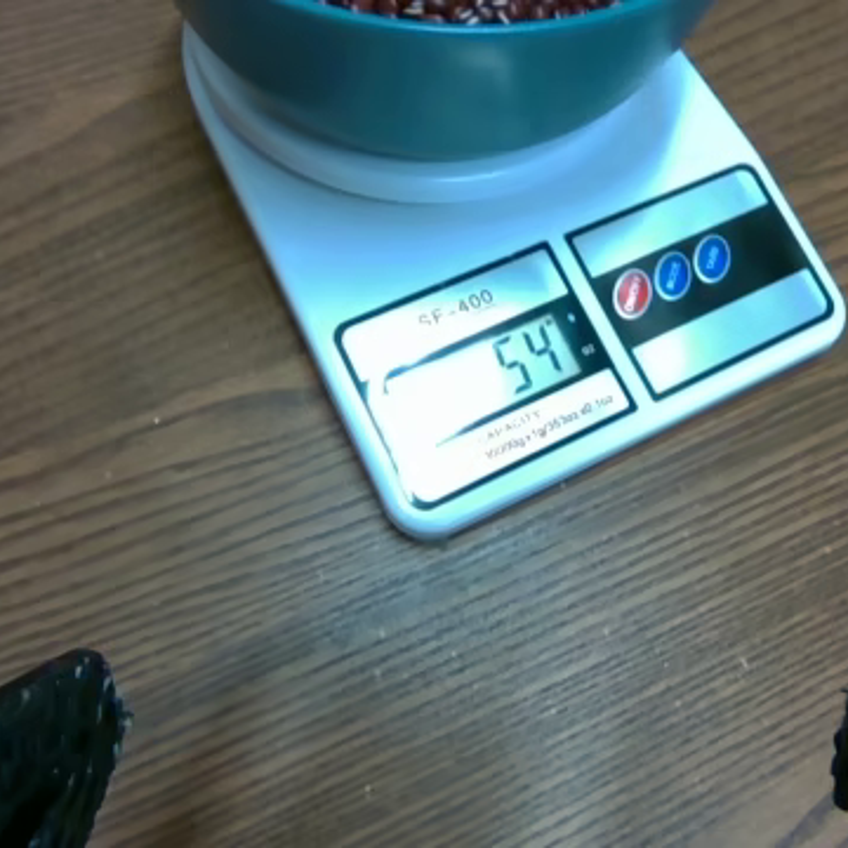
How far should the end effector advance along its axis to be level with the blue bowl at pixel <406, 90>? That'd be 10.6 centimetres.
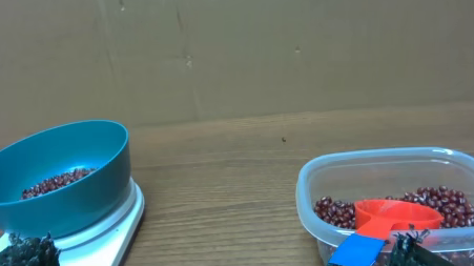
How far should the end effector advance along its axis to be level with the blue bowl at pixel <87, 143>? That'd be 32.1 centimetres.
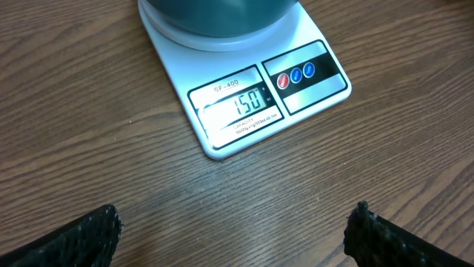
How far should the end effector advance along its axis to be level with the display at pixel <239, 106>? That'd be 12.5 centimetres.
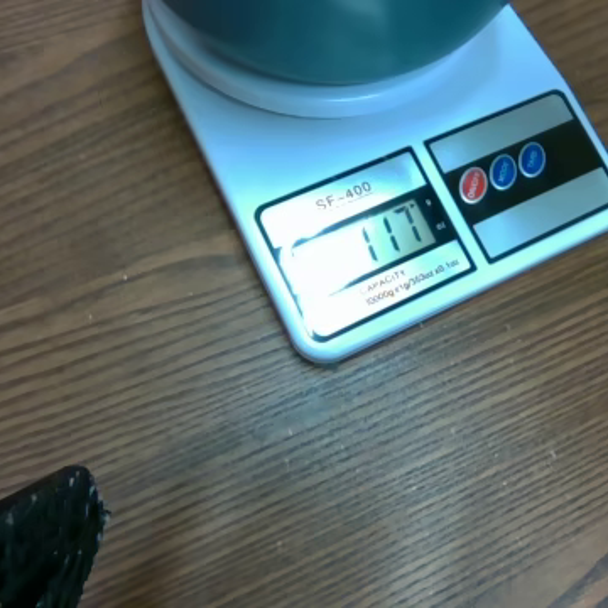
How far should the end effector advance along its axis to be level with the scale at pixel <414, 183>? That'd be 14.2 centimetres.
